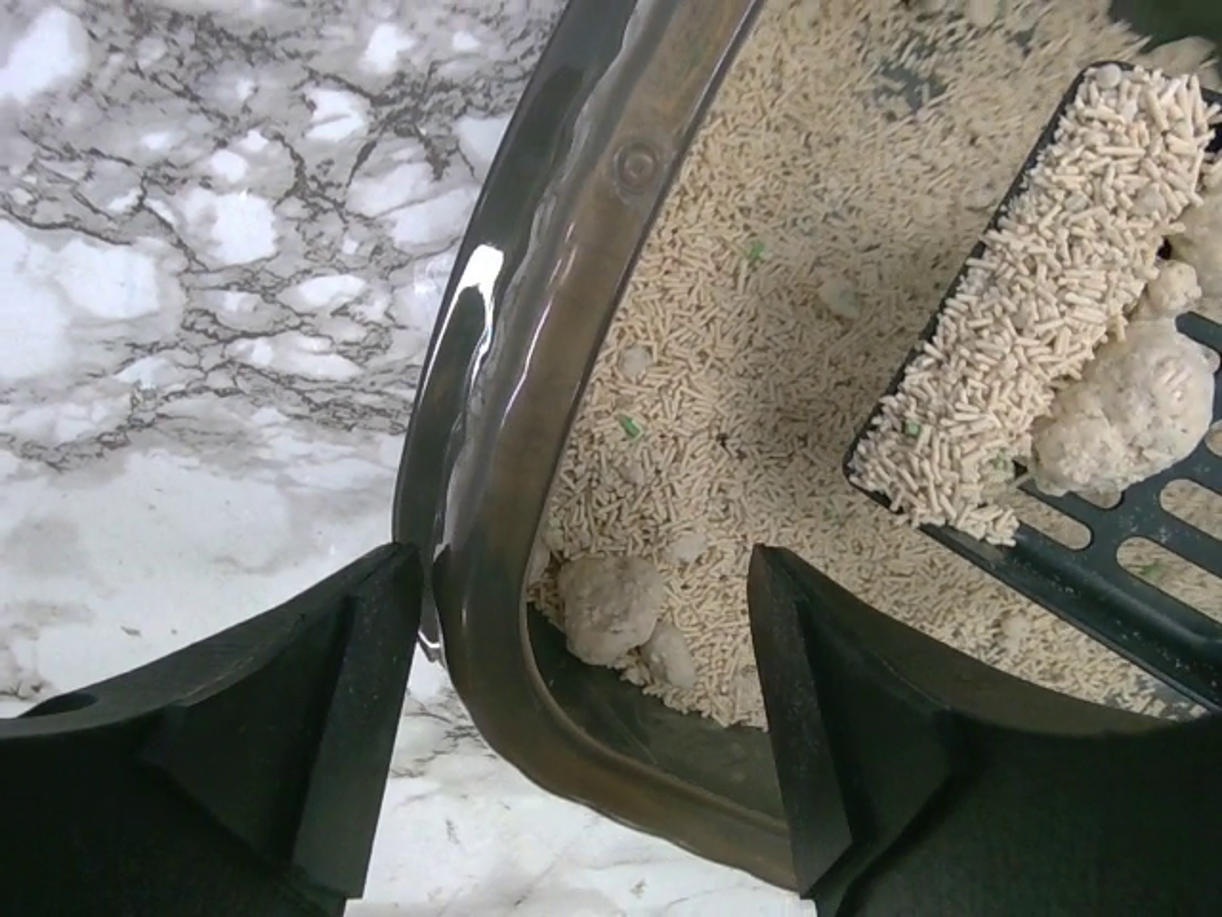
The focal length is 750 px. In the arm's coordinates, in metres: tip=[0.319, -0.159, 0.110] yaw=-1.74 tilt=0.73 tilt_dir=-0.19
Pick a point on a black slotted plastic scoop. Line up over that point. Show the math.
Black slotted plastic scoop: pixel (1083, 583)
Spot straight below the gripper: (589, 509)
Offset right in the picture ≈ 0.109 m
Offset up in the picture ≈ -0.009 m
Picture right, in the arm's axes = (cos(yaw), sin(yaw)) = (cos(-1.74), sin(-1.74)) = (-0.168, -0.986)
Picture up, in the arm's axes = (-sin(yaw), cos(yaw)) = (0.986, -0.168)
Move = offset right * picture right + offset up * picture up = 0.109 * (-0.168, -0.986) + (-0.009) * (0.986, -0.168) = (-0.027, -0.106) m
New position = tip + move = (0.319, -0.159) + (-0.027, -0.106) = (0.292, -0.265) m
Distance to move = sqrt((-0.027)^2 + (-0.106)^2) = 0.109 m
Lined up to begin with (within 0.02 m)? 0.109 >= 0.02, so no
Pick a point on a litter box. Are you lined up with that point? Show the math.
Litter box: pixel (631, 71)
Spot straight below the gripper: (589, 509)
Offset right in the picture ≈ 0.008 m
Offset up in the picture ≈ 0.083 m
Picture right, in the arm's axes = (cos(yaw), sin(yaw)) = (cos(-1.74), sin(-1.74)) = (-0.168, -0.986)
Picture up, in the arm's axes = (-sin(yaw), cos(yaw)) = (0.986, -0.168)
Move = offset right * picture right + offset up * picture up = 0.008 * (-0.168, -0.986) + 0.083 * (0.986, -0.168) = (0.080, -0.022) m
New position = tip + move = (0.319, -0.159) + (0.080, -0.022) = (0.399, -0.181) m
Distance to move = sqrt(0.080^2 + (-0.022)^2) = 0.083 m
Lined up (within 0.02 m)? 0.083 >= 0.02, so no
